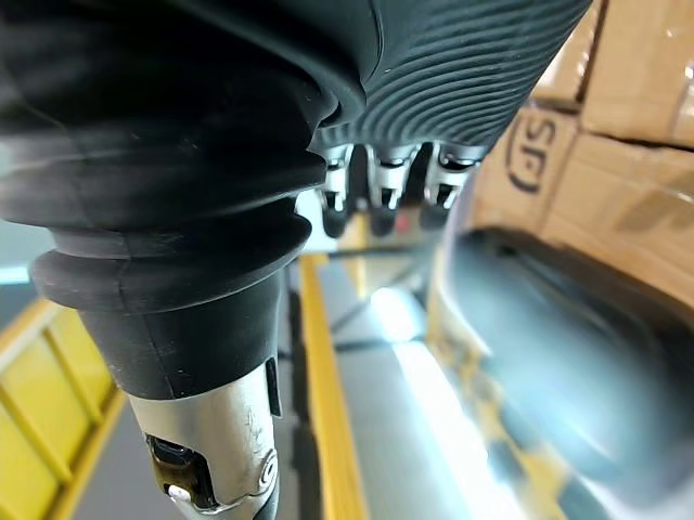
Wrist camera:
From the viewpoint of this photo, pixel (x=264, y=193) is 56 mm away.
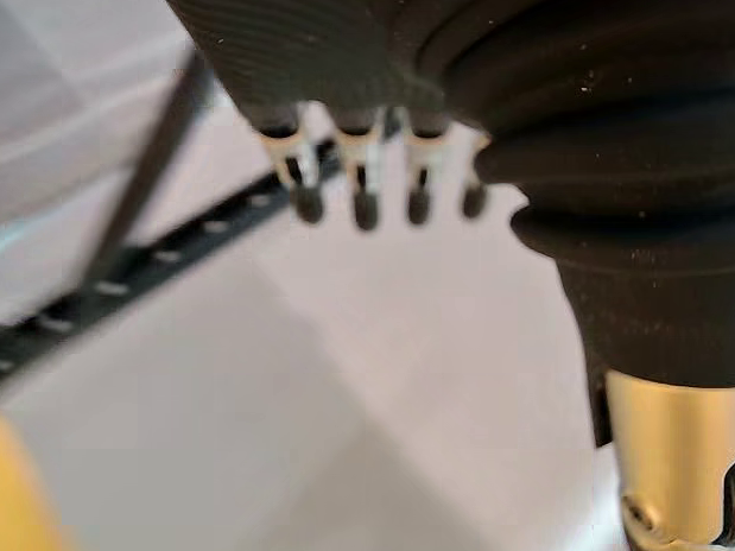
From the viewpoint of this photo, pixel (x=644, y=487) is 101 mm away.
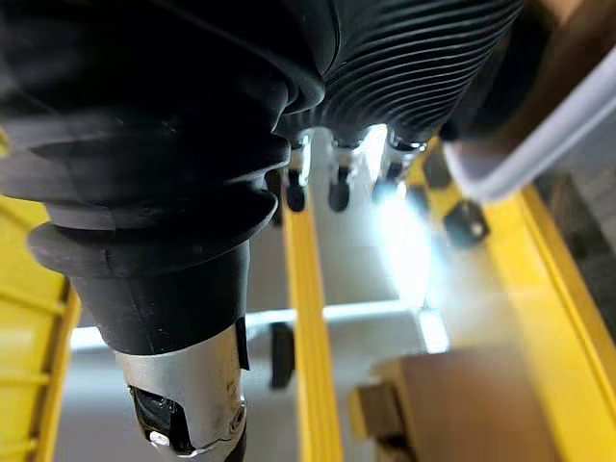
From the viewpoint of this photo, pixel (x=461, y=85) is 87 mm away.
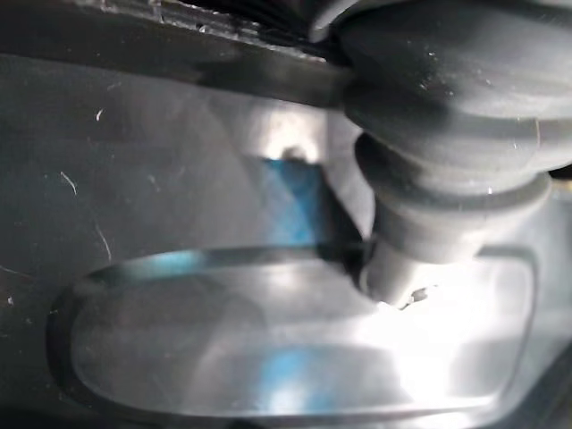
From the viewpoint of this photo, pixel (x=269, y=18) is 67 mm away.
